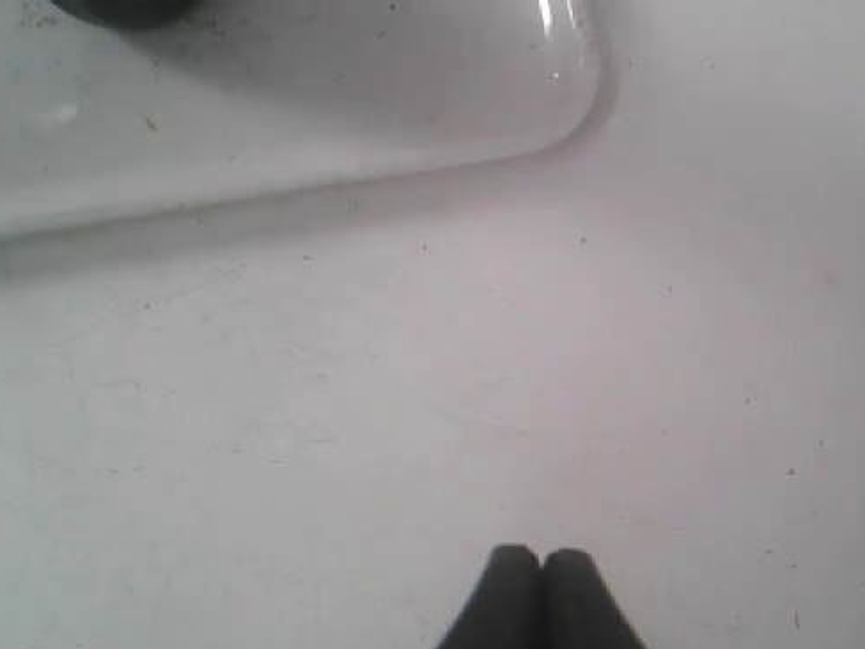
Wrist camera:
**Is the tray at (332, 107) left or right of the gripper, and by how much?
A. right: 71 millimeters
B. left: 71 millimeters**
B

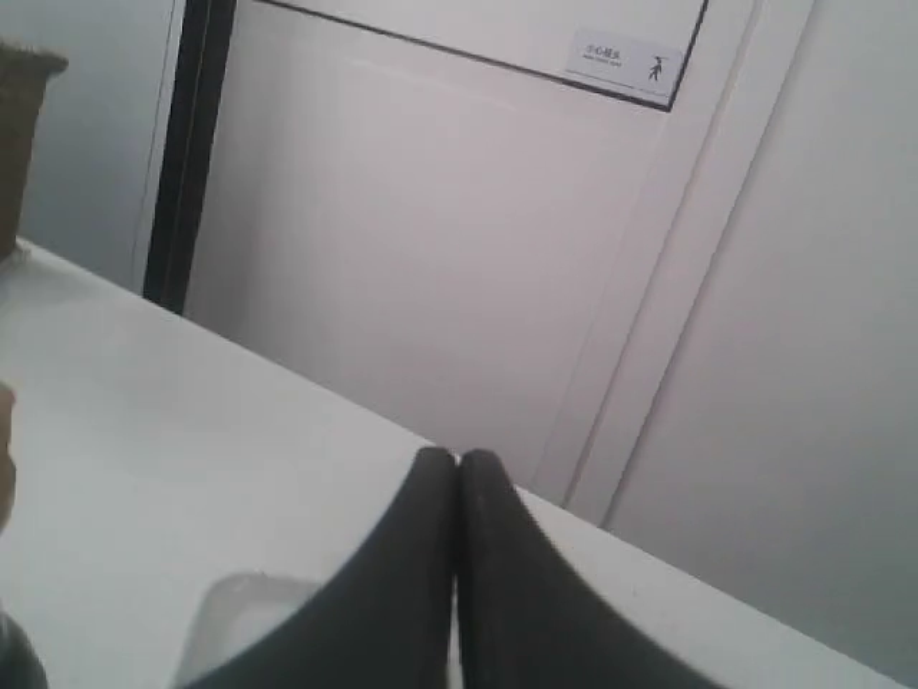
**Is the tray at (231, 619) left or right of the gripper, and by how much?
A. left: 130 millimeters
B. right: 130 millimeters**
A

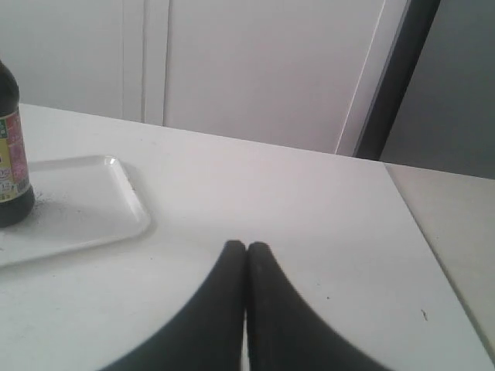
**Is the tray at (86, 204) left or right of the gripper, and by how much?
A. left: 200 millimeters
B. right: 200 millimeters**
A

